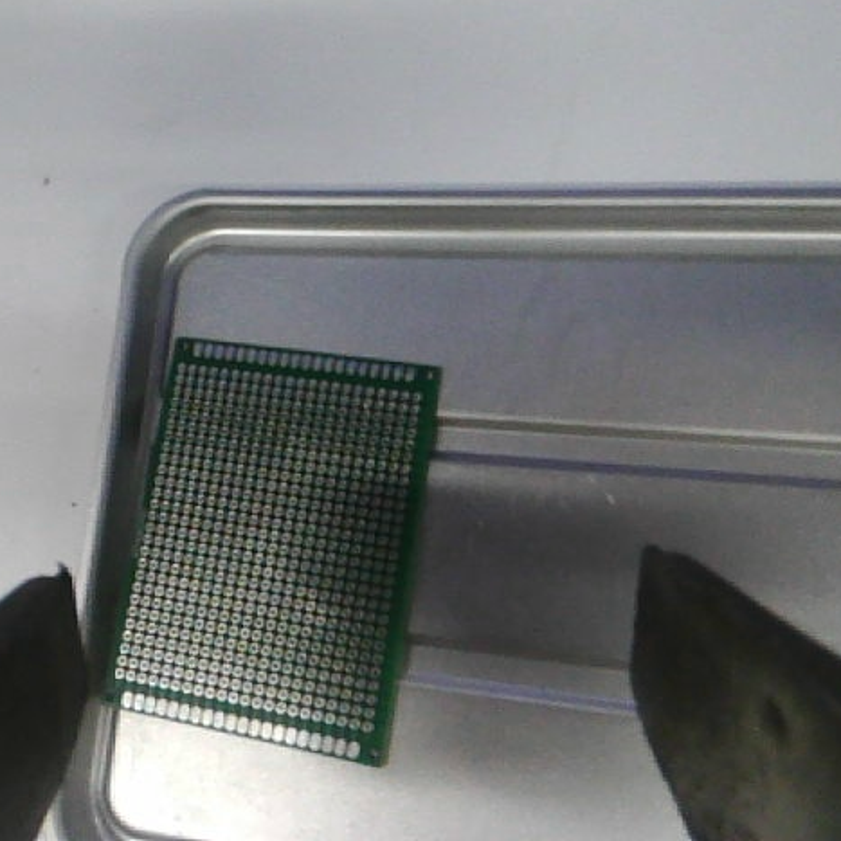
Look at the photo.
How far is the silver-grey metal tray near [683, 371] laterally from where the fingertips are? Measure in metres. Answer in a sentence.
The lateral move that lines the hand up with the silver-grey metal tray near [683, 371] is 0.065 m right.
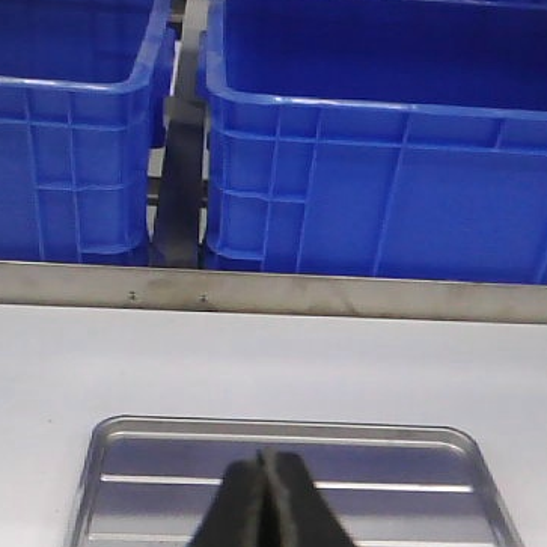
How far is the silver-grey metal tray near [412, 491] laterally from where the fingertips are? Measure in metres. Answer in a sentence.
The lateral move that lines the hand up with the silver-grey metal tray near [412, 491] is 0.089 m right.
